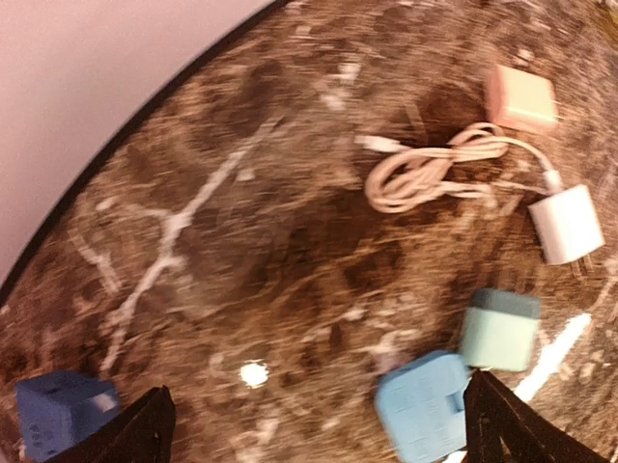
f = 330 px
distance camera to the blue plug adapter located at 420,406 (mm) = 164
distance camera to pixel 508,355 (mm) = 154
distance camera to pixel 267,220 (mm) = 207
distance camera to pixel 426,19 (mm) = 219
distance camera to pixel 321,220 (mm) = 204
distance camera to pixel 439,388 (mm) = 165
